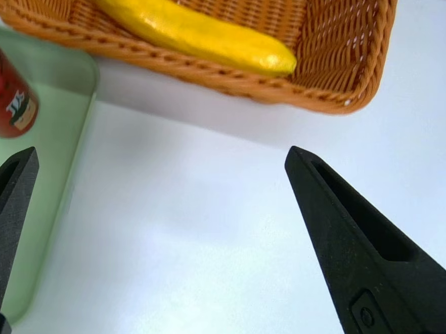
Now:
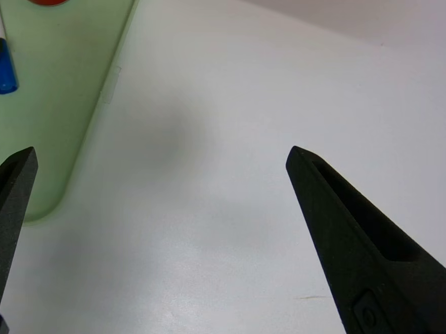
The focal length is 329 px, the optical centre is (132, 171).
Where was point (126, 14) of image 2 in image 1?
[77, 140]
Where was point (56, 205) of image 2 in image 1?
[28, 309]
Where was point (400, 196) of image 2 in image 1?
[318, 273]
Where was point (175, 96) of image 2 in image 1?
[123, 205]
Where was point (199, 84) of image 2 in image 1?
[142, 193]
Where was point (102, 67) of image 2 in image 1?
[59, 186]
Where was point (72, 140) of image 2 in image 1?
[38, 251]
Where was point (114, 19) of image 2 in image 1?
[67, 144]
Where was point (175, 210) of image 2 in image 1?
[129, 304]
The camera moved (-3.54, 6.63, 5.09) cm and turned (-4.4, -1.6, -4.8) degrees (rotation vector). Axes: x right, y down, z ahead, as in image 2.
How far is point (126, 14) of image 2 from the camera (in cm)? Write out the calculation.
In image 1: (77, 140)
Lens distortion: small
Without the rotation = (77, 140) rotated by (4.4, 1.6, 4.8) degrees = (90, 110)
Shift in y = 110 − 14 = 96 px
Pixels from centre = 110 − 171 = -61 px
Depth = (focal length × move down − pixels from centre × move ahead) ÷ shift = (329 × 6.63 − (-61) × 5.09) ÷ 96 = (2181.27 − (-310.49)) ÷ 96 = 2491.76 ÷ 96 = 26.0 cm
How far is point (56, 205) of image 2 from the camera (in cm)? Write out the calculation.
In image 1: (28, 309)
Lens distortion: small
Without the rotation = (28, 309) rotated by (4.4, 1.6, 4.8) degrees = (31, 271)
Shift in y = 271 − 205 = 66 px
Pixels from centre = 271 − 171 = 100 px
Depth = (focal length × move down − pixels from centre × move ahead) ÷ shift = (329 × 6.63 − 100 × 5.09) ÷ 66 = (2181.27 − 509) ÷ 66 = 1672.27 ÷ 66 = 25.3 cm
